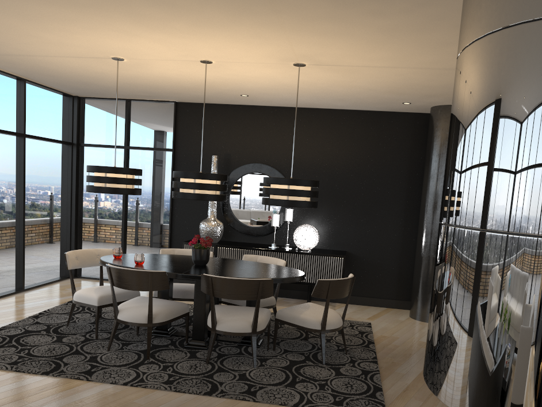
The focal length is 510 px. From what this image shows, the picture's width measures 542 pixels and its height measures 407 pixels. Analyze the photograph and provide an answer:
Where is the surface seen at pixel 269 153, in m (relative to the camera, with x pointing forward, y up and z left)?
(7.38, 0.71, 0.02)

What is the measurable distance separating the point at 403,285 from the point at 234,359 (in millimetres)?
3442

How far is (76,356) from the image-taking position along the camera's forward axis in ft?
14.1

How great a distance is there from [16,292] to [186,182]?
333cm

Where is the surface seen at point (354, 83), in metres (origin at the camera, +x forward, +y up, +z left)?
(5.54, 1.26, -0.89)

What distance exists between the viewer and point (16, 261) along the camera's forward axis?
6606mm

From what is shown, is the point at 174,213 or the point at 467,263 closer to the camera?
the point at 467,263

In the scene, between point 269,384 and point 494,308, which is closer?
point 494,308

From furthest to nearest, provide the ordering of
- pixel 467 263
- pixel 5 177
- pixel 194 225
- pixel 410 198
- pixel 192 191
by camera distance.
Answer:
1. pixel 194 225
2. pixel 410 198
3. pixel 5 177
4. pixel 192 191
5. pixel 467 263

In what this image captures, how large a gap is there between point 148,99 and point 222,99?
121 cm

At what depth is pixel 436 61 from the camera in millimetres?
4458

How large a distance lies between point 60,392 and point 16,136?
159 inches

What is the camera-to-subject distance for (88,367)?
4.06 metres

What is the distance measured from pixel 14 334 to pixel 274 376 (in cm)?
259

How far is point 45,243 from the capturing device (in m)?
7.20

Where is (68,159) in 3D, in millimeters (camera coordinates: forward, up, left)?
(7698, 653, 3027)

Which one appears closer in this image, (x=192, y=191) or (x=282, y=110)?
(x=192, y=191)

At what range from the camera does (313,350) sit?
16.1 feet

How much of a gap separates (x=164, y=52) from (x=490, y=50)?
3728mm

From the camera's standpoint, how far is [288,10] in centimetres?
347

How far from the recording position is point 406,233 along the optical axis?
279 inches

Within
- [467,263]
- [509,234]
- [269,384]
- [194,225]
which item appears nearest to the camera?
[509,234]

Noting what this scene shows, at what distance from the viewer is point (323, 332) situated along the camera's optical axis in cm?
457
